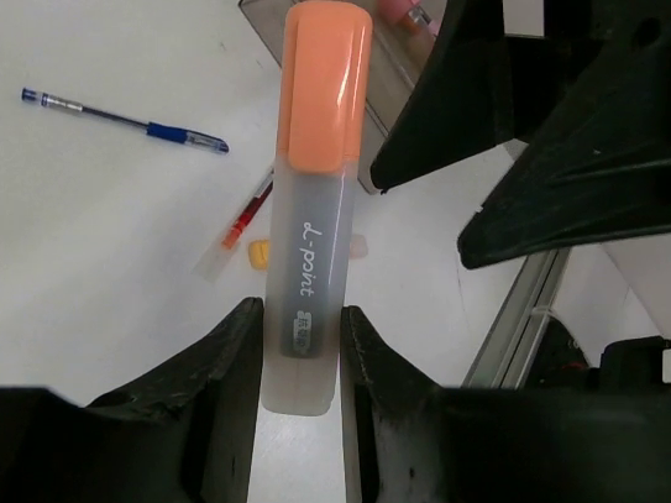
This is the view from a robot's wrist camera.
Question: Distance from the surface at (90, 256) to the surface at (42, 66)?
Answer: Roughly 14.3cm.

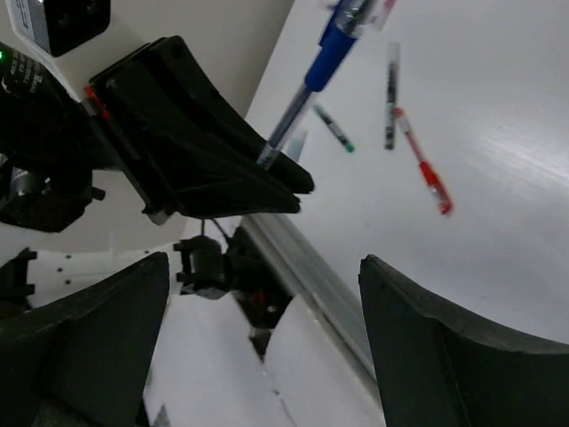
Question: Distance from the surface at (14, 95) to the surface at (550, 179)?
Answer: Roughly 41.7cm.

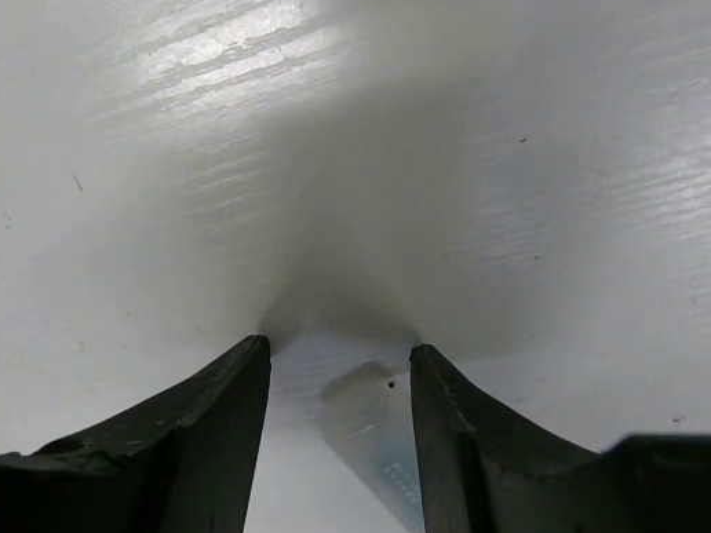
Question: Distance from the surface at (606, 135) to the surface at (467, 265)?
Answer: Roughly 4.3cm.

